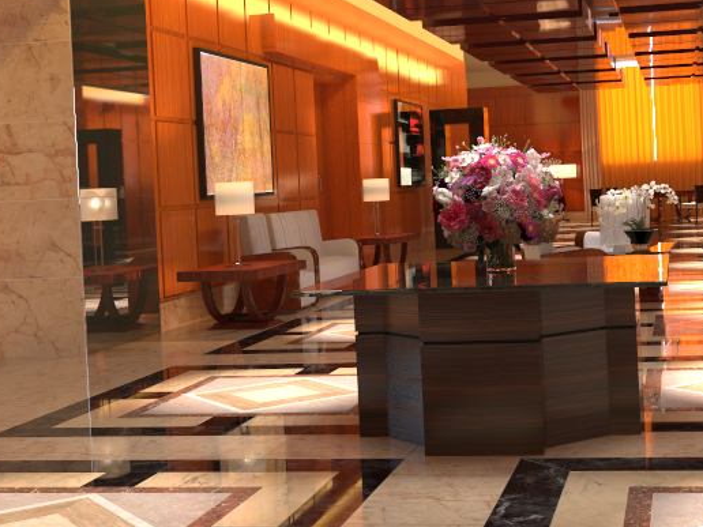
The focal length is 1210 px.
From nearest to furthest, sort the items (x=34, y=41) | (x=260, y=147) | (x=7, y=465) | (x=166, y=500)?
(x=166, y=500) < (x=7, y=465) < (x=34, y=41) < (x=260, y=147)

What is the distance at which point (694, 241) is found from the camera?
19840 millimetres

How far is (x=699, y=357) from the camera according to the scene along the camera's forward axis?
7540 mm

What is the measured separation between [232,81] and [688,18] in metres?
7.00

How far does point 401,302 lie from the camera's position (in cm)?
555

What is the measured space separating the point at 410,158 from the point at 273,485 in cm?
1574

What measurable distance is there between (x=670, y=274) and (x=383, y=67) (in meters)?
6.92

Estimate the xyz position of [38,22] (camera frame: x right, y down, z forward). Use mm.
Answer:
(-2358, -1831, 9306)

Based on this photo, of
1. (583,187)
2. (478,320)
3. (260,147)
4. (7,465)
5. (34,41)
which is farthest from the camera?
(583,187)

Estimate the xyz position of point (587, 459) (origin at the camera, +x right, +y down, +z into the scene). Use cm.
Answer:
(99, 82, 503)

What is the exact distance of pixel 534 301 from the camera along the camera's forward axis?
5110mm

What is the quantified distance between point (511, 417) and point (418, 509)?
89 cm

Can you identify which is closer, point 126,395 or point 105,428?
point 105,428

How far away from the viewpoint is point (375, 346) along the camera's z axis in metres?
5.73

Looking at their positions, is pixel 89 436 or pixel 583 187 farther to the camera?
pixel 583 187

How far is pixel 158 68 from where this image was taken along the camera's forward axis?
1086 centimetres

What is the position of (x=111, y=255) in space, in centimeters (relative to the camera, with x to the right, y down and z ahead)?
(-189, -7, 979)

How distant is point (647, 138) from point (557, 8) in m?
17.7

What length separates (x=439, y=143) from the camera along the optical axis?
70.4 feet

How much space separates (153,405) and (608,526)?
11.7 feet

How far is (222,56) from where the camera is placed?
12179 mm

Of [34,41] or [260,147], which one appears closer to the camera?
[34,41]

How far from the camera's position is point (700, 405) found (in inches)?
237
